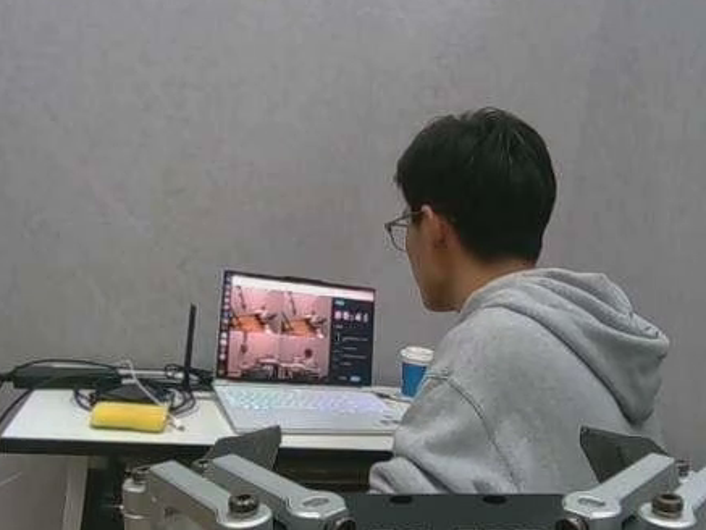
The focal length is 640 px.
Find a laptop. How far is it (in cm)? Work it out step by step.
Location: (294, 330)
Edges: (217, 349), (371, 356)
Size in pixels = √((371 − 217)² + (356 − 349)²) = 154 px
Actual size ≈ 34.1 cm
Distance from the camera = focal length × actual size ÷ size in pixels = 640 × 34.1 ÷ 154 = 141.7 cm
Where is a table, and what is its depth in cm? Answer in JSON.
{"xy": [70, 422], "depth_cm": 99.6}
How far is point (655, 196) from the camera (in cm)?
149.0
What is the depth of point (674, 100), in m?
1.466
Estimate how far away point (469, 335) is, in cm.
61.9
